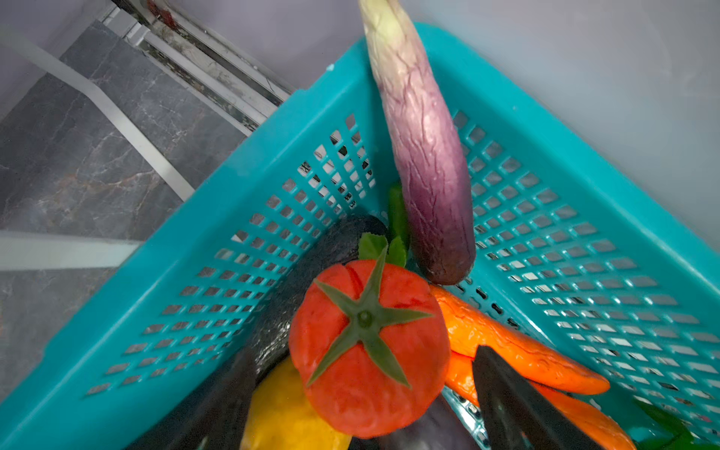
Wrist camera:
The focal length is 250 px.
1. Let me check the distance from the carrots seen at <506, 338> to the spot at pixel <524, 192>. Give it in m.
0.094 meters
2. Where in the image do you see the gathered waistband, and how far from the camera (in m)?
I can't find the gathered waistband in this picture.
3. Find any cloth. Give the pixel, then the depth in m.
This photo doesn't show any cloth.
4. Point to a red tomato.
<366, 347>
